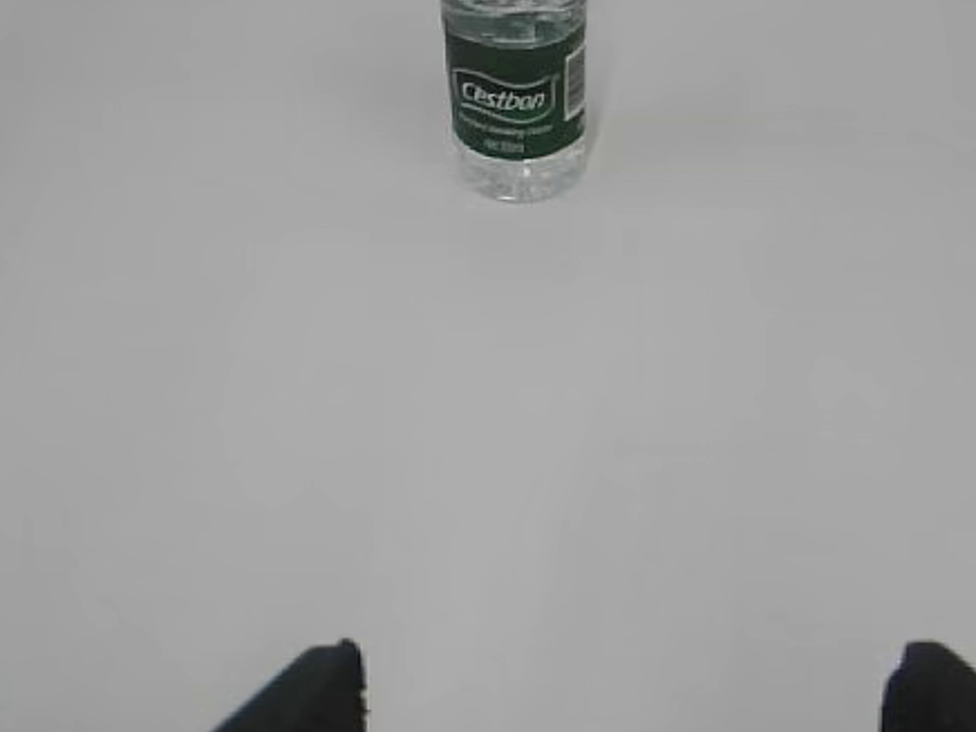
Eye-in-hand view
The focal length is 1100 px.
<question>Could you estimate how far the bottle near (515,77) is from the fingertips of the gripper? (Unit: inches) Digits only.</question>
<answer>14.6</answer>
